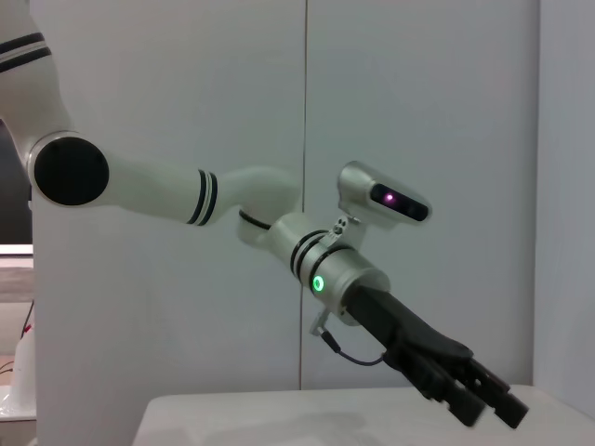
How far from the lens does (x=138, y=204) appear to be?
505 mm

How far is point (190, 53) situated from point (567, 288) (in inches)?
25.01

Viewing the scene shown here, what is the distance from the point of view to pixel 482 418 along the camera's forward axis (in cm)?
76.7

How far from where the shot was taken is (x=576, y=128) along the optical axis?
0.79 meters

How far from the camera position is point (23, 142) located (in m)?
0.46

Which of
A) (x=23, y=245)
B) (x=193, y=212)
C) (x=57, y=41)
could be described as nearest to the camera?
(x=193, y=212)

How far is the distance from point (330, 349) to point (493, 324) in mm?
263

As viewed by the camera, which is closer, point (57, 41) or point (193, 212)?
point (193, 212)

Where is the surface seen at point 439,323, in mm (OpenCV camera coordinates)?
(213, 156, 892)

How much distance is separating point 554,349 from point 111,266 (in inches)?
26.26

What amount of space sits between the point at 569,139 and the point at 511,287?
244mm

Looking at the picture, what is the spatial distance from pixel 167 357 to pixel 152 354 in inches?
0.87

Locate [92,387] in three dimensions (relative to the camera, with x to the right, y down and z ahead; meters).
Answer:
(-0.312, 0.240, 0.838)

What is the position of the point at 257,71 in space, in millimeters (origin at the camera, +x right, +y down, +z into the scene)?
(-66, -223, 813)

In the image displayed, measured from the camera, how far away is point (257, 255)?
2.782 ft

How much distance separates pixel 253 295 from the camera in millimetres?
853

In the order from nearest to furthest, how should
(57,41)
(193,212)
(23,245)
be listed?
(193,212), (57,41), (23,245)

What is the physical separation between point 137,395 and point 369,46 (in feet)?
2.04

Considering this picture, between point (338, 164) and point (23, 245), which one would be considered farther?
point (23, 245)

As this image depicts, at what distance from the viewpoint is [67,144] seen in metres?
0.45

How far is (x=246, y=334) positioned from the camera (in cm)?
85.8

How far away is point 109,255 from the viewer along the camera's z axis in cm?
82.2

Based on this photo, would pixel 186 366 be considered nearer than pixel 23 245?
Yes
